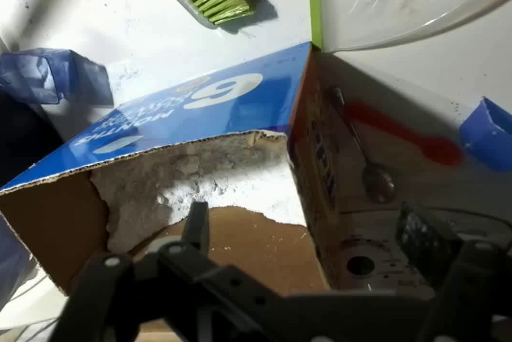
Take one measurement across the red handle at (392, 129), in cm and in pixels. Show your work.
Real span ≈ 16.1 cm
Endpoints: (344, 108), (460, 159)
Span in pixels = √((460 - 344)² + (159 - 108)²) = 127 px
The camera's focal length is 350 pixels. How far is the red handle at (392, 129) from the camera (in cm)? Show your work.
Distance = focal length · real span / span in pixels = 350 · 16.1 / 127 = 44.4 cm
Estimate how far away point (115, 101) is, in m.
0.520
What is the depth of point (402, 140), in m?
0.456
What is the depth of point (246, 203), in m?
0.455
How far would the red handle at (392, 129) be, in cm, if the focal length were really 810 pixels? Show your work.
Distance = focal length · real span / span in pixels = 810 · 16.1 / 127 = 102.7 cm
